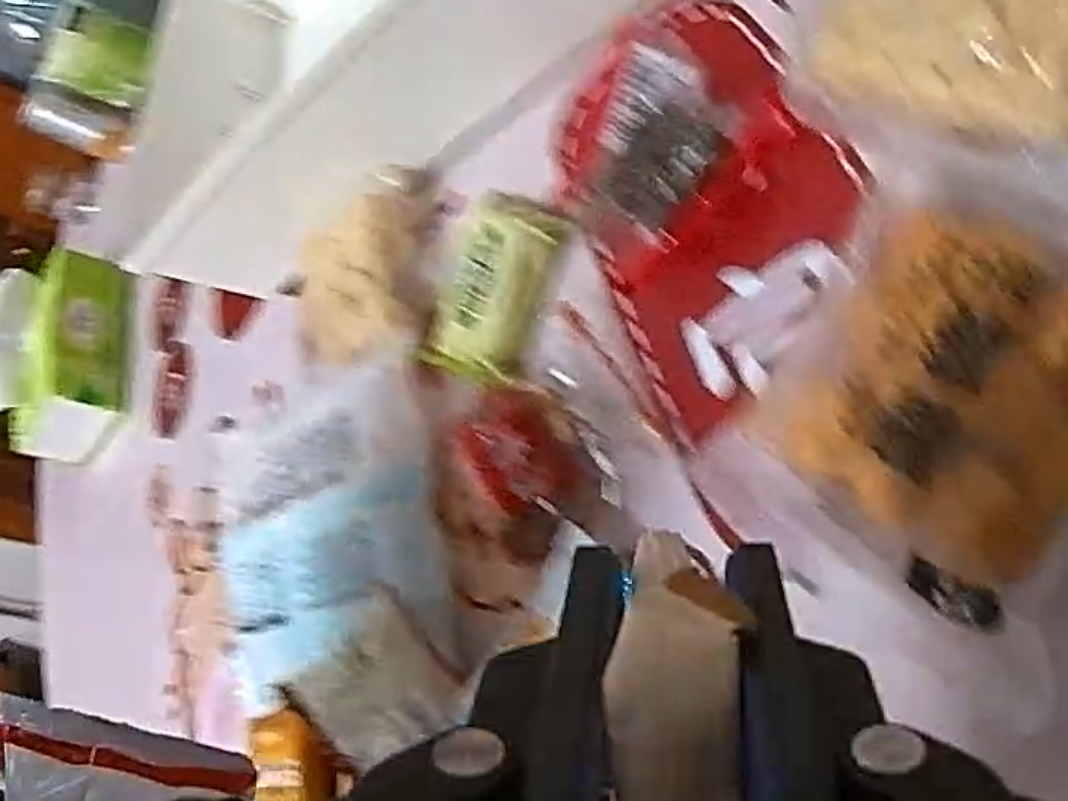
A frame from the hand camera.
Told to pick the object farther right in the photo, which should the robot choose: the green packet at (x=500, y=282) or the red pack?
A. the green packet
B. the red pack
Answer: B
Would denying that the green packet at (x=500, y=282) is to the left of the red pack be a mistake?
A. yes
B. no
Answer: A
